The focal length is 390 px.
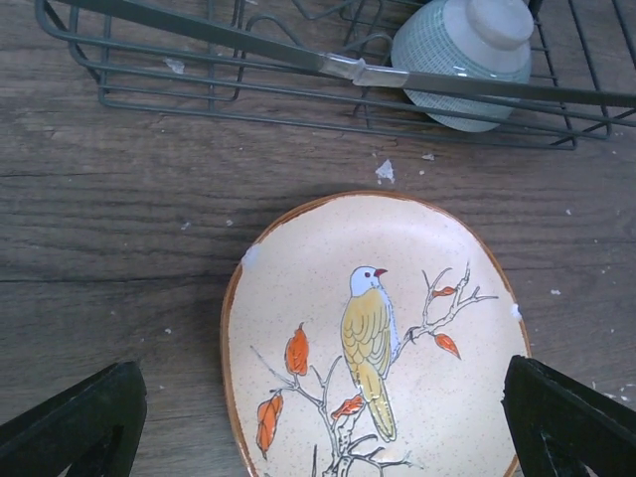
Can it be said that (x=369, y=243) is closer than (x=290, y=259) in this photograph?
No

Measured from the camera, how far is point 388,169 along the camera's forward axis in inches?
11.49

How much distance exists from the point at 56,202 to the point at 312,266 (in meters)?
0.150

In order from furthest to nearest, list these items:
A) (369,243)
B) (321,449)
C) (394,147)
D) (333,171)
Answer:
1. (394,147)
2. (333,171)
3. (369,243)
4. (321,449)

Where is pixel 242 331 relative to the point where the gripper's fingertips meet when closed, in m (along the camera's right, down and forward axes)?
(-0.043, 0.013, 0.113)

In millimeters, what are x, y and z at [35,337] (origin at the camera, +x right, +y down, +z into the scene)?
(-146, 49, 196)

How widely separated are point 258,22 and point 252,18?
0.038 ft

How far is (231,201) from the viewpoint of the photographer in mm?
248

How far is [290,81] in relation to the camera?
11.30 inches

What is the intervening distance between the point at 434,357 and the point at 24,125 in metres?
0.283

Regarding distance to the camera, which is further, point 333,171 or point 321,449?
point 333,171

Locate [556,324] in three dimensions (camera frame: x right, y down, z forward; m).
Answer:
(0.182, 0.064, 0.300)

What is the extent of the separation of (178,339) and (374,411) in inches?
4.73

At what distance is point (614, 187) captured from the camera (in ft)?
1.203

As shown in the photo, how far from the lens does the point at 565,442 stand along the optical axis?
0.072 metres

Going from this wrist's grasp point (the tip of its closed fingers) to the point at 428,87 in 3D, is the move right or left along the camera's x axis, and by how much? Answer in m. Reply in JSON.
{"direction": "right", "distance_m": 0.051}

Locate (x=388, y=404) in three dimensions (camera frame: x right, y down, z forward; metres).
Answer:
(0.039, 0.097, 0.231)

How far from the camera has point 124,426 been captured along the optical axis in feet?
0.285

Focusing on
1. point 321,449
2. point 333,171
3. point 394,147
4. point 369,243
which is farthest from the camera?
point 394,147

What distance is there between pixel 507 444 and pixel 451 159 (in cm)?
20.6

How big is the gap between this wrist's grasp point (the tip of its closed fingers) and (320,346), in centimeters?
13.6

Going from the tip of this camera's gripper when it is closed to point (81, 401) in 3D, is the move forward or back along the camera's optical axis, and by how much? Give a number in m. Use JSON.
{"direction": "back", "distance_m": 0.022}

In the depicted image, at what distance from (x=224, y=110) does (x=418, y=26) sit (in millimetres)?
153

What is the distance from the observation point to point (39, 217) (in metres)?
0.212

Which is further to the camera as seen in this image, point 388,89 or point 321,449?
point 388,89

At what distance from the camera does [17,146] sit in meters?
0.218

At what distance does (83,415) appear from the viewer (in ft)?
0.240
